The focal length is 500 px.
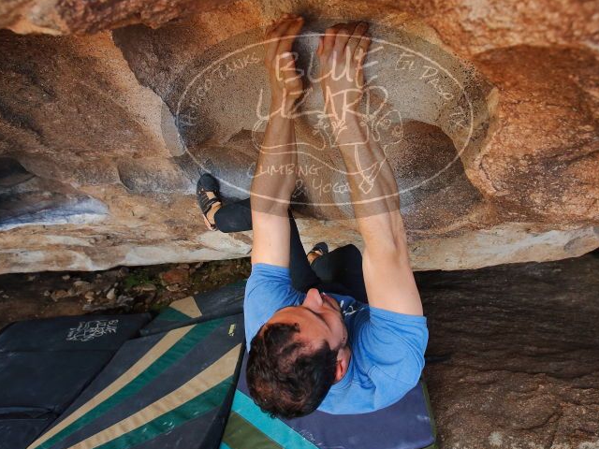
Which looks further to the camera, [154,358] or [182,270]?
[182,270]

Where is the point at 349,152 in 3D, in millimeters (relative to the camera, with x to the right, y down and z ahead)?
(142, -202, 1387)

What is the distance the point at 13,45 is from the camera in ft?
4.30

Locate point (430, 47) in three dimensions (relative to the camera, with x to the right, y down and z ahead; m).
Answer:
(0.35, -0.47, 1.28)

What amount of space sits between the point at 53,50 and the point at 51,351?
175 centimetres

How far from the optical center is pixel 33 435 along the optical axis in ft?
7.11

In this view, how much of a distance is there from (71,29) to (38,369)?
81.0 inches

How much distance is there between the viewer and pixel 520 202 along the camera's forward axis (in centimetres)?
142

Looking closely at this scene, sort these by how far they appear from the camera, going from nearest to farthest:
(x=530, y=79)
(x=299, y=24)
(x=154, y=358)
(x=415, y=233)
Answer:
(x=530, y=79), (x=299, y=24), (x=415, y=233), (x=154, y=358)

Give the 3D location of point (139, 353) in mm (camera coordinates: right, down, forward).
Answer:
(-769, 622, 2446)

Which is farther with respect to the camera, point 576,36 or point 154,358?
point 154,358

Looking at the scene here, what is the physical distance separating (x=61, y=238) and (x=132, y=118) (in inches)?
43.2

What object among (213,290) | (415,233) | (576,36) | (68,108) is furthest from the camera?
(213,290)

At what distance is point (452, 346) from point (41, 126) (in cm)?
177

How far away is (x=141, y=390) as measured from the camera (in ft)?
7.33

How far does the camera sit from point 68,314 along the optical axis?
9.95 ft

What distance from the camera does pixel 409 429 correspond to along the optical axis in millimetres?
1835

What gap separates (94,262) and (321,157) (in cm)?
160

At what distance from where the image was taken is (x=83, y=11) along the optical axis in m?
0.89

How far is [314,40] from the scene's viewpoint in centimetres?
133

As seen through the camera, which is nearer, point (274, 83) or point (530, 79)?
point (530, 79)

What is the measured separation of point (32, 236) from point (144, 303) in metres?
0.87

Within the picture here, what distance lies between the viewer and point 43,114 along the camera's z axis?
1.56m
